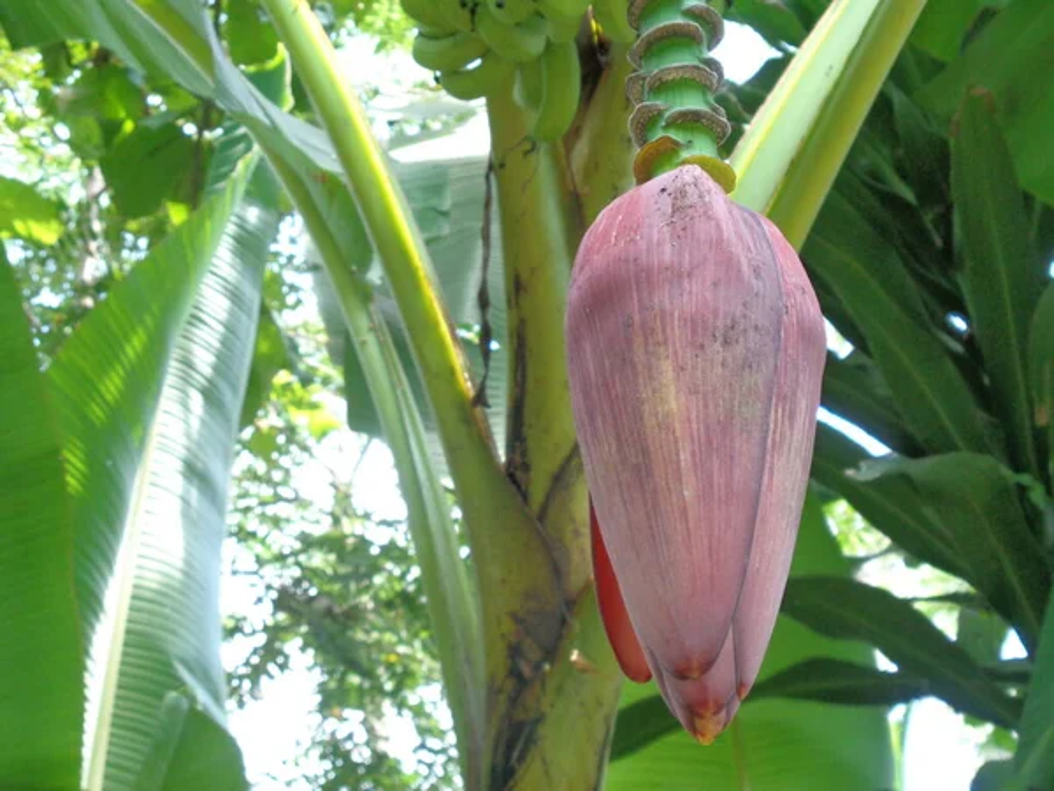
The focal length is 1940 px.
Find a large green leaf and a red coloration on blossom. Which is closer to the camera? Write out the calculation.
Large green leaf: pixel (125, 389), depth ≈ 172.8 cm
Red coloration on blossom: pixel (694, 431), depth ≈ 93.5 cm
Comparison: 93.5 < 172.8
Closer: red coloration on blossom
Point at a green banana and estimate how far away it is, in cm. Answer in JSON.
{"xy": [557, 92], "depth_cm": 137.1}
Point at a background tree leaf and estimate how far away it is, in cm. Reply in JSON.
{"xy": [998, 266], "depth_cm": 171.3}
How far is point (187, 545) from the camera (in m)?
1.766
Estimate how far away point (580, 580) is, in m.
1.373
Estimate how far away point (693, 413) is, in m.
0.936
